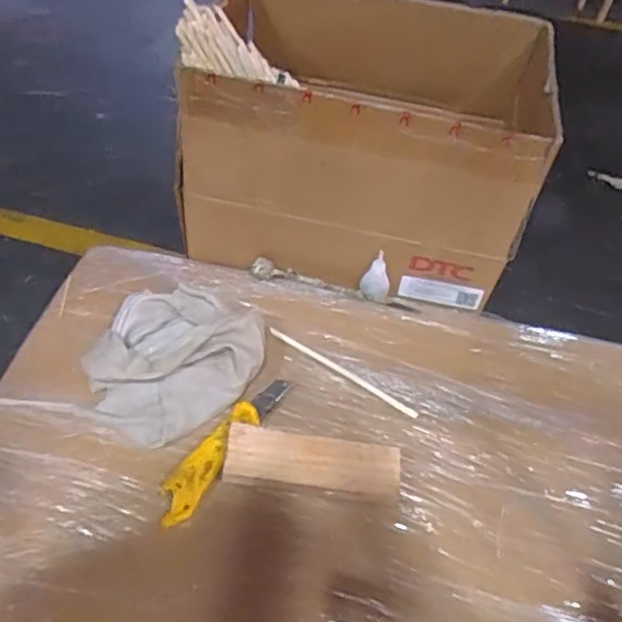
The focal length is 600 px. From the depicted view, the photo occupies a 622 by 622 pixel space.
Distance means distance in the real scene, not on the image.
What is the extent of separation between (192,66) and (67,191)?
72.23 inches

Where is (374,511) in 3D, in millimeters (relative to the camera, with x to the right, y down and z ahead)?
(58, 183, 551)

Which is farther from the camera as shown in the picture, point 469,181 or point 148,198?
point 148,198

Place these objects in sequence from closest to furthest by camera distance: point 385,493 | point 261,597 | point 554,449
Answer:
point 261,597 < point 385,493 < point 554,449

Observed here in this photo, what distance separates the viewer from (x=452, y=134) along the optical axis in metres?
0.592

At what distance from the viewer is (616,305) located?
6.444ft

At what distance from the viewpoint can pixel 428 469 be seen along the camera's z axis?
0.596 metres

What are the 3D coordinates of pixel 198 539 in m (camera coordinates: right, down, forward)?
(-0.100, 0.203, 0.536)

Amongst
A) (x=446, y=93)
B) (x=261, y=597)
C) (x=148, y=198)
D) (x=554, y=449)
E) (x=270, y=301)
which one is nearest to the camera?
(x=261, y=597)

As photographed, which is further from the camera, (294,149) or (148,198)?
(148,198)

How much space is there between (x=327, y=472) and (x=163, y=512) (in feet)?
0.511

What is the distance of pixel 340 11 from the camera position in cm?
80.3

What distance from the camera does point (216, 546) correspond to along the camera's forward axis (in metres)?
0.532

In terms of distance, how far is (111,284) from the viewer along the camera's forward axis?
0.740 meters

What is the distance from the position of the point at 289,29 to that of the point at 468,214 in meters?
0.429

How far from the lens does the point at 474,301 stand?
735mm

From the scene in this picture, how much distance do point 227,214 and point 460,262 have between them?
280mm

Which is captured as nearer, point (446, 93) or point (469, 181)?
point (469, 181)

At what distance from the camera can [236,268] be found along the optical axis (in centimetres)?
77.8

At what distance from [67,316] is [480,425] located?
48.2 cm

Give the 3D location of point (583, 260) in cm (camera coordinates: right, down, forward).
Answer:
(97.8, -18.2, 216.1)

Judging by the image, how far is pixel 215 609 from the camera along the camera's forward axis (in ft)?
1.647

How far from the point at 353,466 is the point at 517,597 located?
177 millimetres
